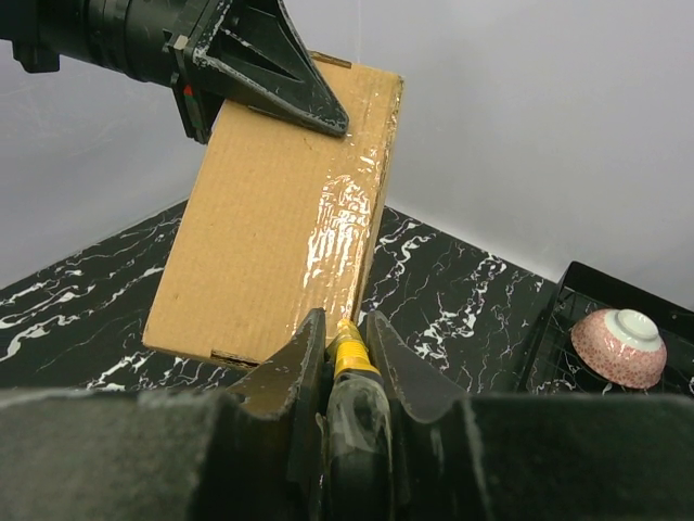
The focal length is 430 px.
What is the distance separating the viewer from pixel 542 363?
0.577 m

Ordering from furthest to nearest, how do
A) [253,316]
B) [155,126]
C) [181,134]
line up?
[181,134] > [155,126] > [253,316]

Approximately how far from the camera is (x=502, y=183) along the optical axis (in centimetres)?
69.2

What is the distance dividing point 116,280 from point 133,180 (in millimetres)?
220

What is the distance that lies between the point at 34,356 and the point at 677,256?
0.858 m

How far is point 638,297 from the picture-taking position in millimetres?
611

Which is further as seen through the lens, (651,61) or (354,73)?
(651,61)

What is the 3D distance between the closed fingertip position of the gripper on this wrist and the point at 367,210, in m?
0.090

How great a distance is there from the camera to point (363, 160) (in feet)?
0.761

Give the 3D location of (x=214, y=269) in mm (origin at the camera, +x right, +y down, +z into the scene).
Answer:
(-66, 2, 205)

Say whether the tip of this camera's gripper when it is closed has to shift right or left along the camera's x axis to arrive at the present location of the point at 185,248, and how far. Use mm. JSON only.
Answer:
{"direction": "left", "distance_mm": 79}

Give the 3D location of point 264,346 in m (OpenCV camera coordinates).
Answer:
(-0.041, 0.038, 0.197)

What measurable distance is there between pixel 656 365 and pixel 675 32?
0.395 meters

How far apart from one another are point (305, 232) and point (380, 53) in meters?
0.580

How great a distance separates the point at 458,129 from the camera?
68.6cm

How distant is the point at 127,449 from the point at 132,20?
27.6 centimetres

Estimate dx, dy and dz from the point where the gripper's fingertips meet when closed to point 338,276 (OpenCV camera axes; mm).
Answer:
(-4, -14, 63)

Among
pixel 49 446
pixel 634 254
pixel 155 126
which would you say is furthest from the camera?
pixel 155 126

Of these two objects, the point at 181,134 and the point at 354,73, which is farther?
the point at 181,134

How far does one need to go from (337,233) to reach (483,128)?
0.532 metres

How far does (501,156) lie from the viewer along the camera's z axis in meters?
0.671

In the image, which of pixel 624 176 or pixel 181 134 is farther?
pixel 181 134

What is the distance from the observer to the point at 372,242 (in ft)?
0.748

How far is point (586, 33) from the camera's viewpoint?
1.744 feet

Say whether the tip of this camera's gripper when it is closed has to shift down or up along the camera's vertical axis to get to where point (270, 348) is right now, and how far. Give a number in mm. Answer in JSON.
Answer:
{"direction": "down", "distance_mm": 20}

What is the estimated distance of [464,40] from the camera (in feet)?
2.005

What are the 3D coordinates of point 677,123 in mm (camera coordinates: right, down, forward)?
(410, -179, 529)
